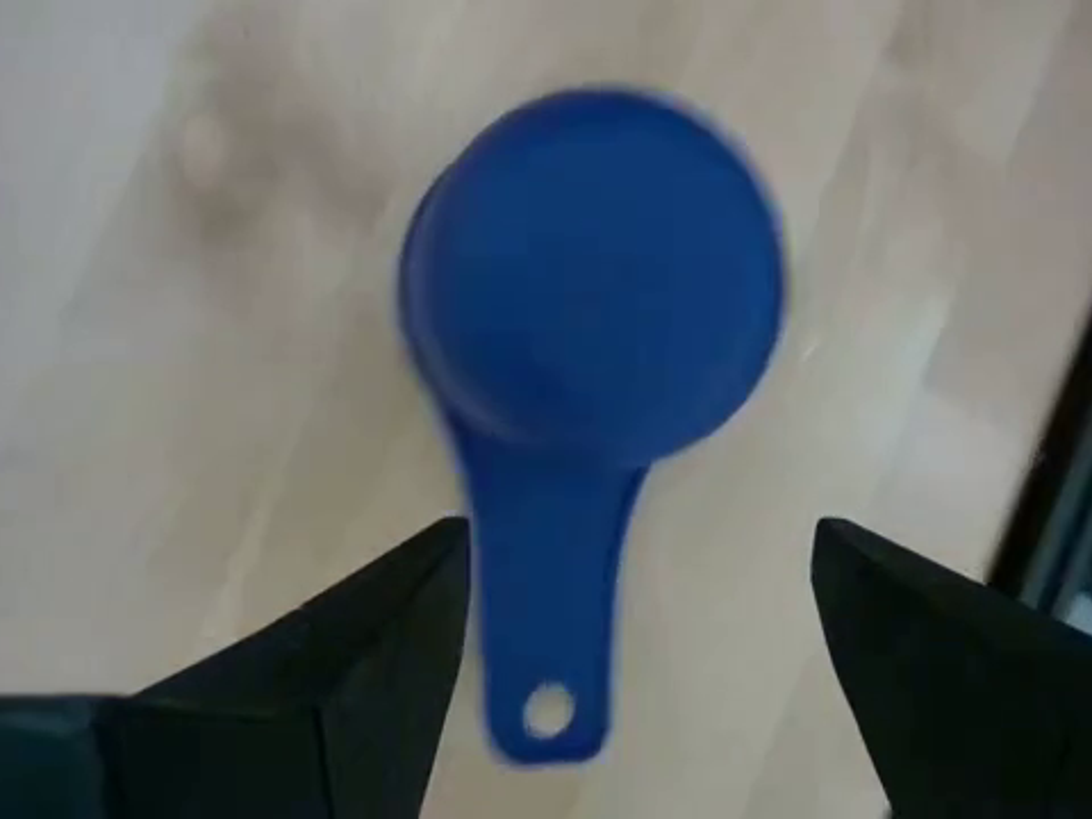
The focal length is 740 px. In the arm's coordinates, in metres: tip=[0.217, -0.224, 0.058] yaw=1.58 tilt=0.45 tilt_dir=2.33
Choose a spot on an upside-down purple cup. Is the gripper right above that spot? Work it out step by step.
Upside-down purple cup: at (588, 253)
Where the gripper would land: (530, 491)
Offset right in the image ≈ -0.002 m
Offset up in the image ≈ 0.046 m
Image right, in the arm's axes = (cos(yaw), sin(yaw)) = (cos(1.58), sin(1.58)) = (-0.009, 1.000)
Image up, in the arm's axes = (-sin(yaw), cos(yaw)) = (-1.000, -0.009)
Move = offset right * image right + offset up * image up = -0.002 * (-0.009, 1.000) + 0.046 * (-1.000, -0.009) = (-0.046, -0.002) m
Target = tip + move = (0.217, -0.224) + (-0.046, -0.002) = (0.171, -0.226) m
Length of the move = sqrt((-0.046)^2 + (-0.002)^2) = 0.046 m
Lined up (within 0.02 m)? 0.046 >= 0.02, so no
